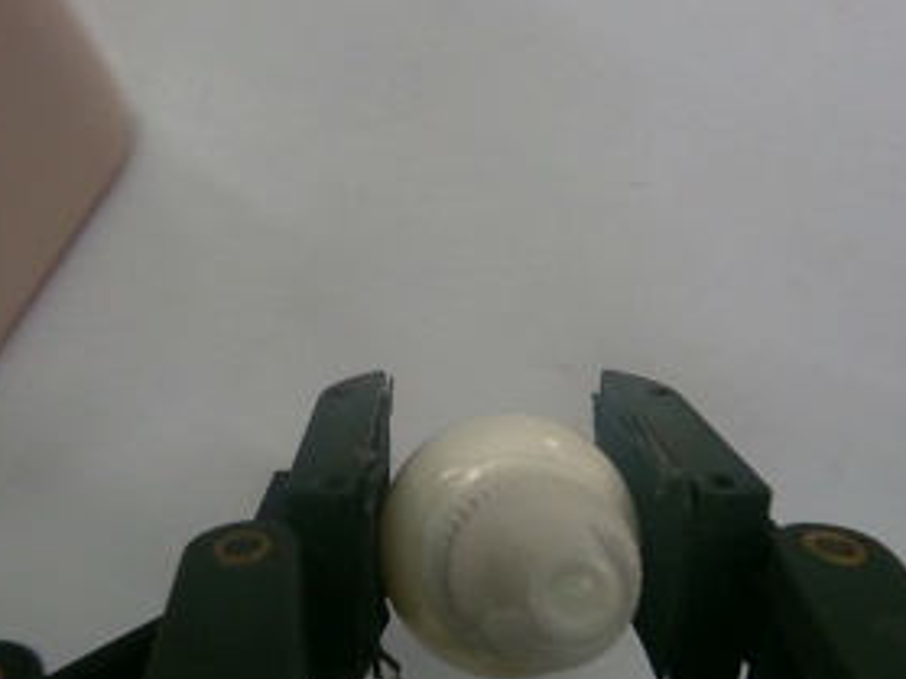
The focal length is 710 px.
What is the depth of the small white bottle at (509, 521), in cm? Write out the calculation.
Real span ≈ 2.9 cm
Edges: (509, 417), (509, 677)
Span in the image = 677 - 417 = 260 px
Depth = focal length × real span / span in the image = 710 × 2.9 / 260 = 7.9 cm
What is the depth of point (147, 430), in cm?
17.0
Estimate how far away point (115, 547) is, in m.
0.164
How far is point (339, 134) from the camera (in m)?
0.188
